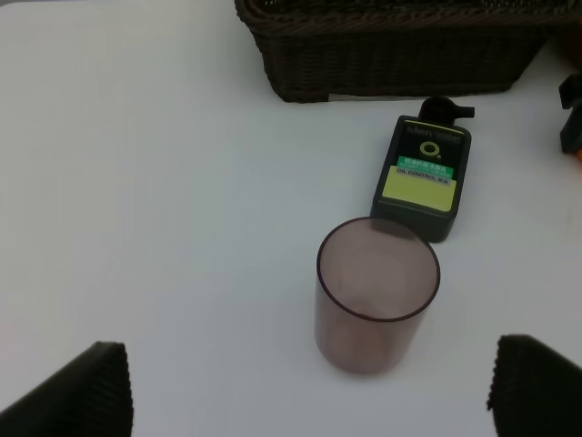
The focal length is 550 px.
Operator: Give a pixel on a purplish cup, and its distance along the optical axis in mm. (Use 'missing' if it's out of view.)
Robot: (x=375, y=305), 390 mm
